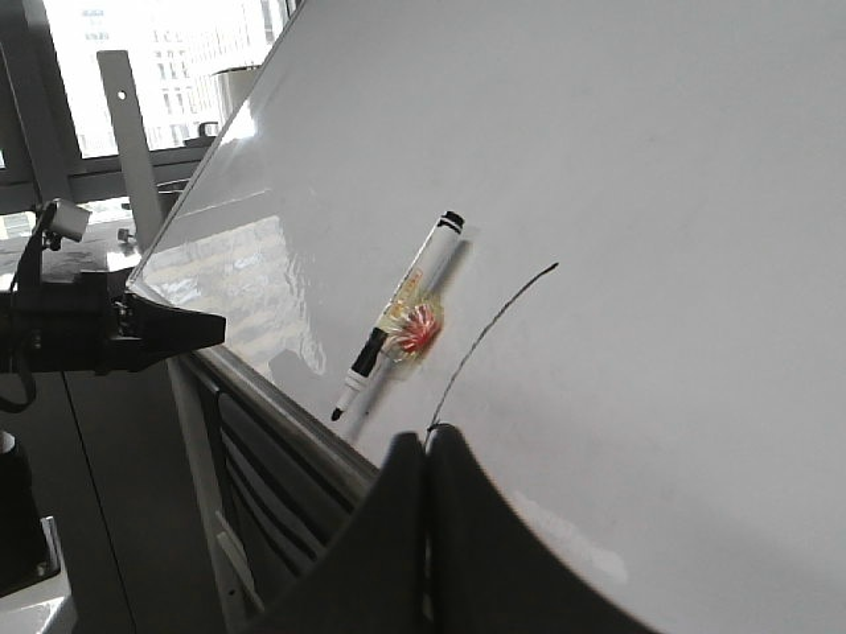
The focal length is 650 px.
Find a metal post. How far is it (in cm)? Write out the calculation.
Location: (127, 134)
Edge pixels: (111, 51), (153, 239)
Span in pixels = √((153 − 111)² + (239 − 51)²) = 193 px
Real span ≈ 23.2 cm
Distance from the camera = focal length × real span / span in pixels = 650 × 23.2 / 193 = 78.1 cm
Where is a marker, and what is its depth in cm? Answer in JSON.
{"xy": [427, 263], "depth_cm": 37.4}
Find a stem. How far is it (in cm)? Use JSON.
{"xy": [488, 326], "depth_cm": 35.4}
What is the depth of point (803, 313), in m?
0.236
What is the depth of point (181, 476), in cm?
114.3
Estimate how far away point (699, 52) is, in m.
0.328
